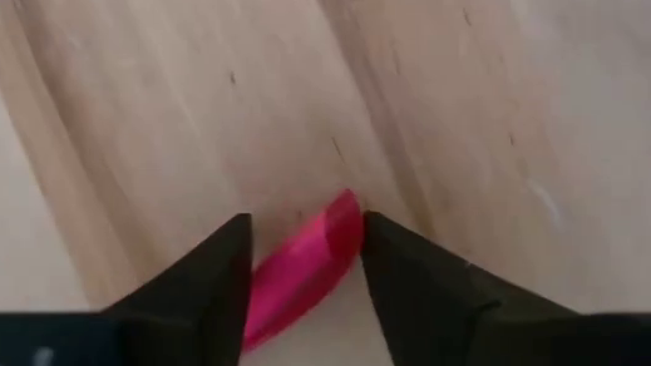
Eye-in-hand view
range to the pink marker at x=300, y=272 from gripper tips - 1.3 cm
